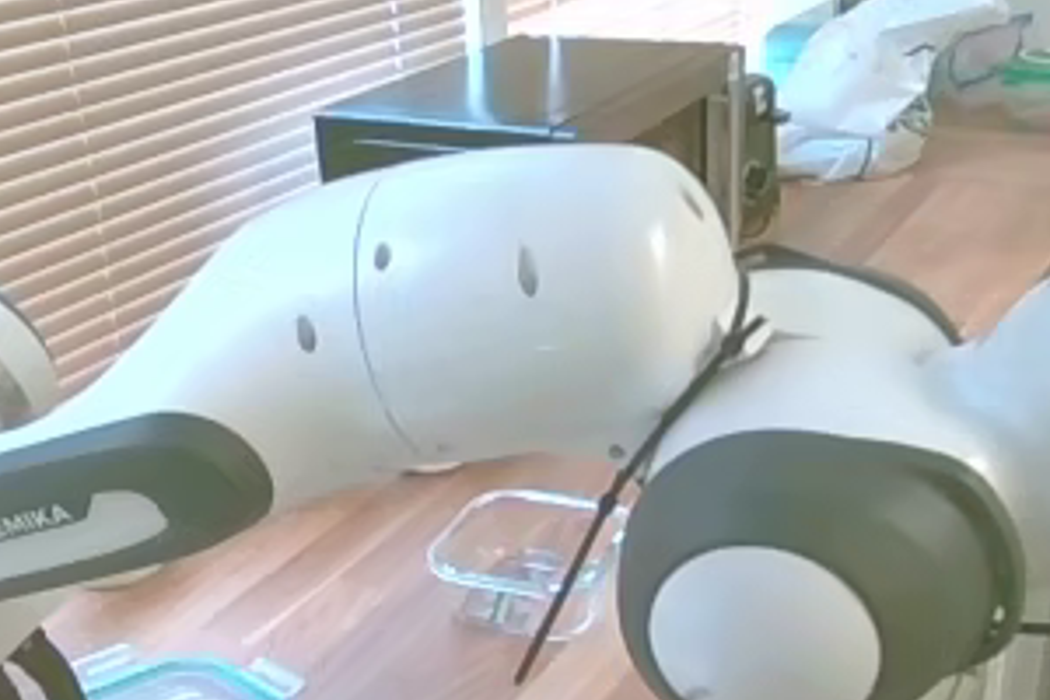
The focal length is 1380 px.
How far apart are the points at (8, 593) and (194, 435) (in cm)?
11.1
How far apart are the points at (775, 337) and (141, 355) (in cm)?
21.9
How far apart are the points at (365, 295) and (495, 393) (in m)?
0.054
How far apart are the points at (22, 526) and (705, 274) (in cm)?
25.4
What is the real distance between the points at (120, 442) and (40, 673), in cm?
36.1
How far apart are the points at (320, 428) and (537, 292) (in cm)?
9.6
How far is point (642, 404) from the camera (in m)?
0.447
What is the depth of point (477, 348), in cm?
44.0
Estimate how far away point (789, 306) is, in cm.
47.6
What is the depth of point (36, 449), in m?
0.481
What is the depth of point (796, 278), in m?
0.495
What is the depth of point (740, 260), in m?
0.519
